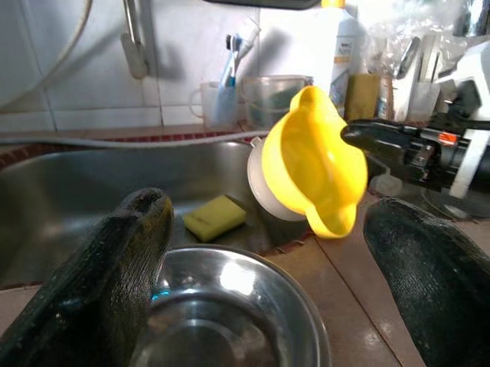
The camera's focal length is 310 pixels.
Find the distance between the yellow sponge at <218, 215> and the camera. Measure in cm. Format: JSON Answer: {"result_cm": 53.9}
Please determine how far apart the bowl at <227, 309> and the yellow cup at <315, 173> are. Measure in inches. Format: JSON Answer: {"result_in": 6.8}
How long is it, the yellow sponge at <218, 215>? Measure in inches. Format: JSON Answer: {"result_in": 3.7}
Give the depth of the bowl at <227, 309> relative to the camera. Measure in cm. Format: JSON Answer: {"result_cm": 21.0}
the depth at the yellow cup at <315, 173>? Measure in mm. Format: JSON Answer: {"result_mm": 326}
